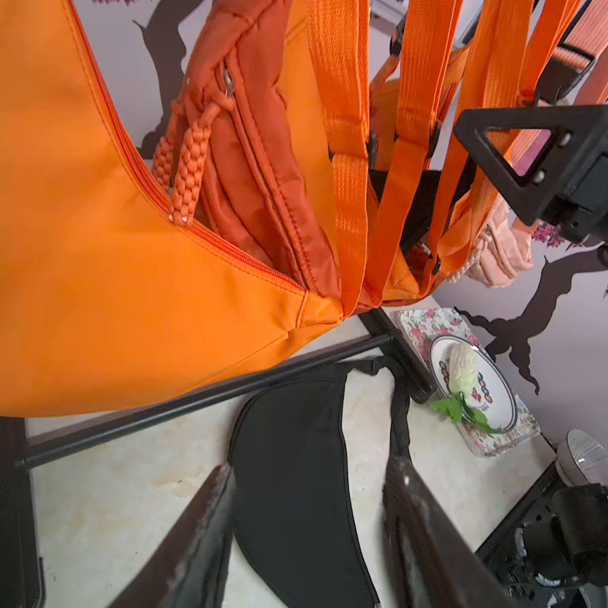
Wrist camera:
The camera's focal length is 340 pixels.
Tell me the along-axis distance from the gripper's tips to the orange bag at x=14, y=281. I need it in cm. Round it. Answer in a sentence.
The along-axis distance from the fingertips to the orange bag at x=14, y=281 works out to 8cm.
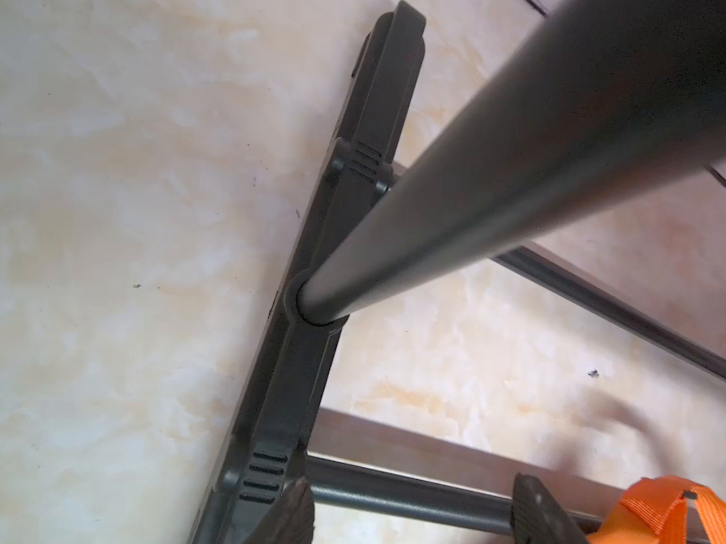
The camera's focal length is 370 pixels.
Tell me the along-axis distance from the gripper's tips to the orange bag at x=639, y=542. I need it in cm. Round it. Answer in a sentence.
The along-axis distance from the fingertips to the orange bag at x=639, y=542 works out to 8cm.
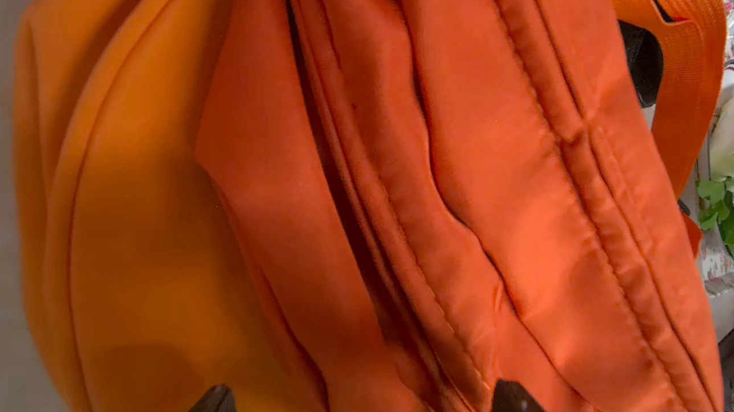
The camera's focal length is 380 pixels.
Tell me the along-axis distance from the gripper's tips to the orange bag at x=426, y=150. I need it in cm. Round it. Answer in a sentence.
The along-axis distance from the fingertips to the orange bag at x=426, y=150 works out to 3cm.
